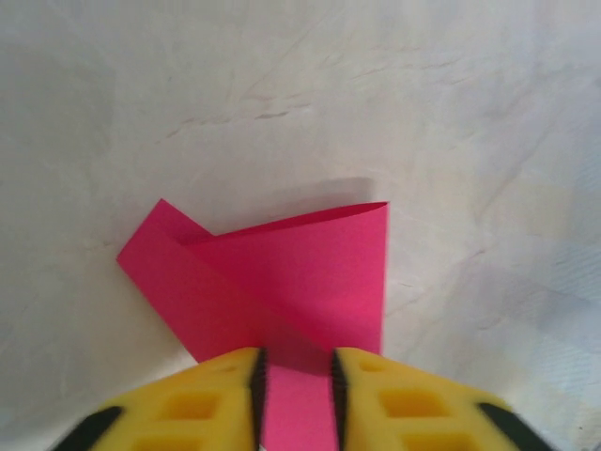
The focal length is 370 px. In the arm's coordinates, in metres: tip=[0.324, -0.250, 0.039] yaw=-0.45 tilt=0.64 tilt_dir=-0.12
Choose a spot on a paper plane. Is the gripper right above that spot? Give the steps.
Paper plane: at (300, 272)
Spot straight below the gripper: (298, 366)
Error right in the image ≈ 0.011 m
Error up in the image ≈ 0.018 m
Image right, in the arm's axes = (cos(yaw), sin(yaw)) = (cos(-0.45), sin(-0.45)) = (0.900, -0.435)
Image up, in the arm's axes = (-sin(yaw), cos(yaw)) = (0.435, 0.900)
Move = error right × image right + error up × image up = 0.011 × (0.900, -0.435) + 0.018 × (0.435, 0.900) = (0.018, 0.011) m
Goal = tip + move = (0.324, -0.250) + (0.018, 0.011) = (0.342, -0.239) m
Distance to move = √(0.018² + 0.011²) = 0.021 m
Lined up (within 0.02 m)? 0.021 ≥ 0.02, so no
